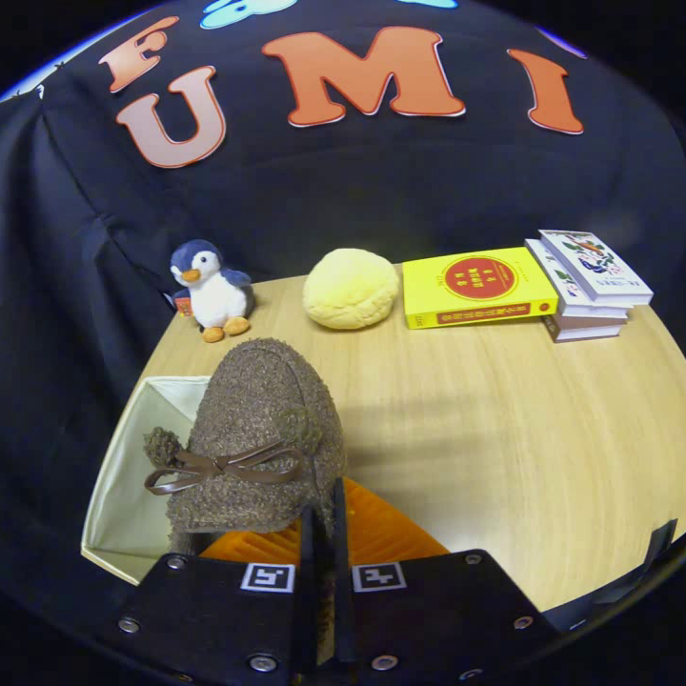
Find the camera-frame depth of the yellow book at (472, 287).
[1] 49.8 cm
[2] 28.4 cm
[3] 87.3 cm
[1]
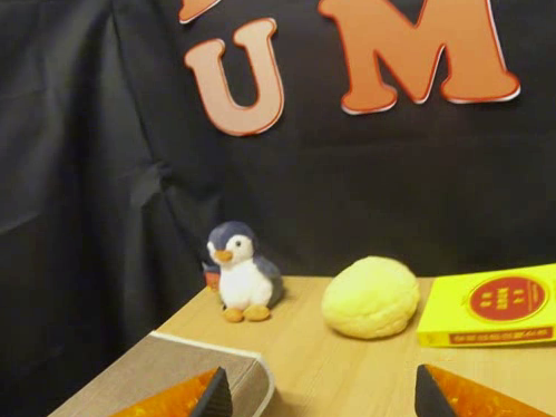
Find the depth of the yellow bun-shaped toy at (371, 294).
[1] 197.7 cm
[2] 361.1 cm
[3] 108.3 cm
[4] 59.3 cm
[4]
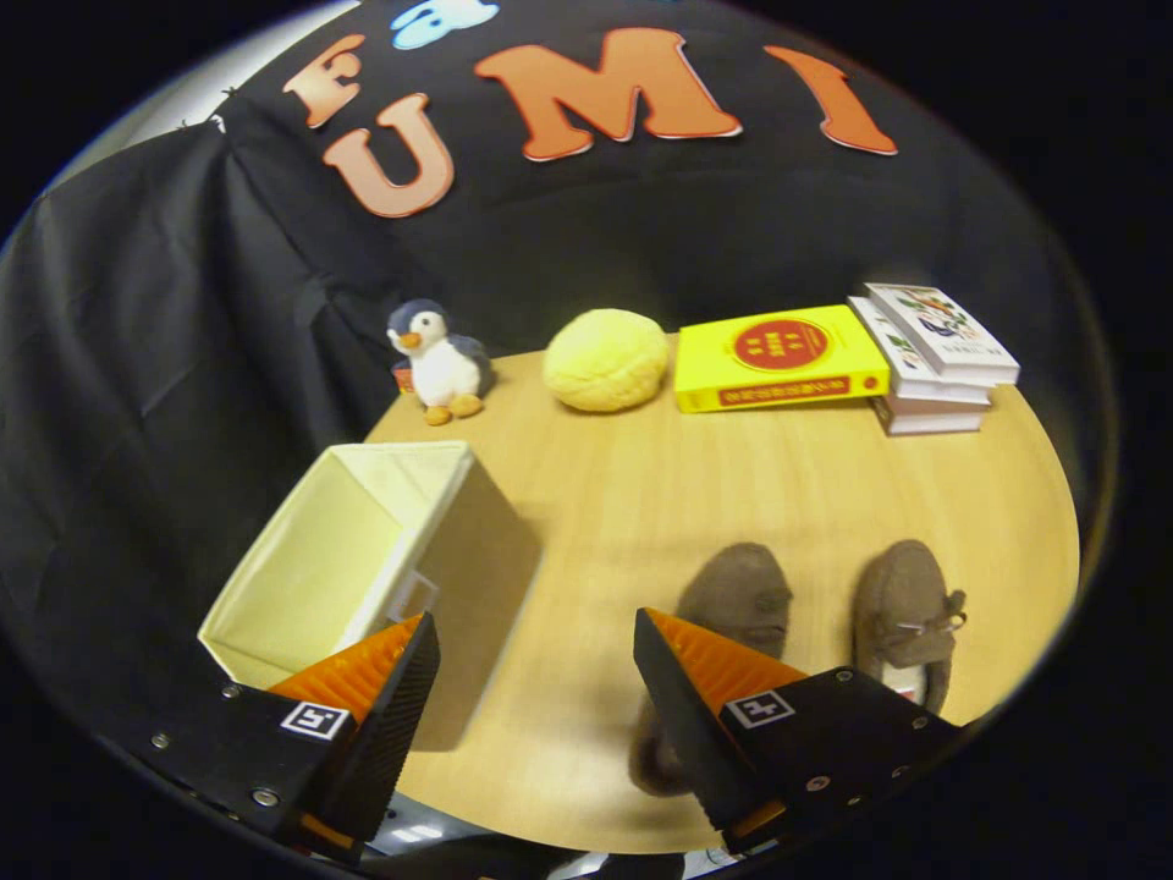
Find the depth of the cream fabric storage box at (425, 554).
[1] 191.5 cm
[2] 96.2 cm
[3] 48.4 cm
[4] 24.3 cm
[4]
